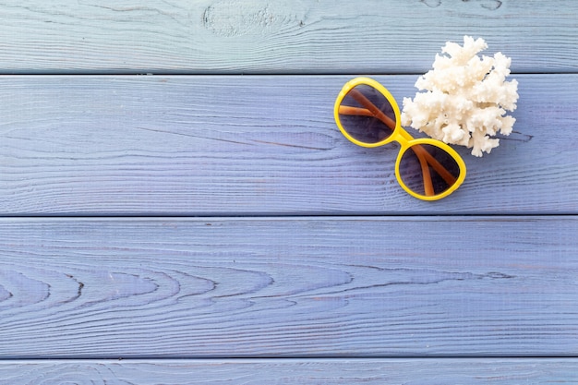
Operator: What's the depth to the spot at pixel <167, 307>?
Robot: 0.776 m
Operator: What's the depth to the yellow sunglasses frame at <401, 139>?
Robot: 0.749 m
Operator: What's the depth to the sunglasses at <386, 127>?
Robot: 0.755 m
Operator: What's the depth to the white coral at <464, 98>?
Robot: 0.721 m
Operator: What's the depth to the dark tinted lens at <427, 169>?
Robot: 0.754 m
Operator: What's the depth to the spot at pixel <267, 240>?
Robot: 0.773 m
